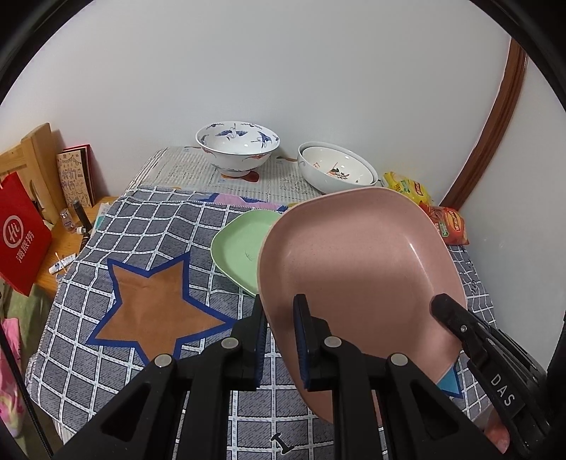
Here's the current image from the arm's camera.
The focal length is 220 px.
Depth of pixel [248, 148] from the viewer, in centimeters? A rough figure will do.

Around 49 cm.

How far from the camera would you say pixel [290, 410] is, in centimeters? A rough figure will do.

I'd estimate 19 cm.

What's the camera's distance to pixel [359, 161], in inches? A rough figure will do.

I'd say 20 in.

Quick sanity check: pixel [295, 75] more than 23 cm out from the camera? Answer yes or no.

yes

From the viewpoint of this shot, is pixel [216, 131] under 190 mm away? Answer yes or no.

no

